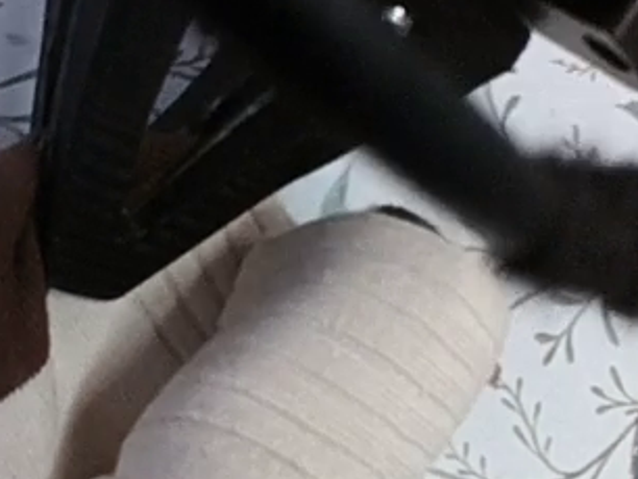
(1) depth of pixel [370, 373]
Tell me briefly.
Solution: The z-distance from the camera to pixel [370, 373] is 4 in.
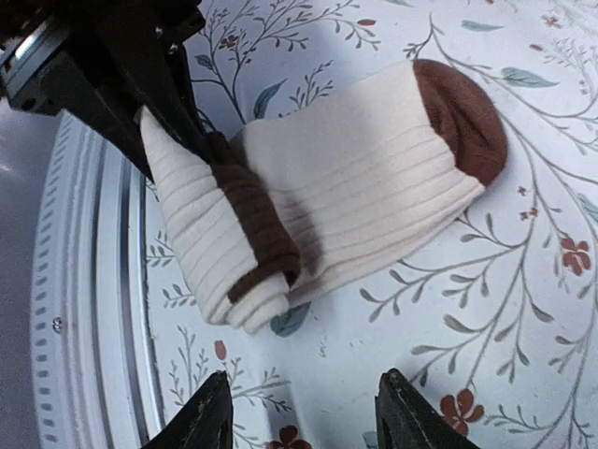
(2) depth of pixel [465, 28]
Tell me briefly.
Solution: The z-distance from the camera to pixel [465, 28] is 5 in.
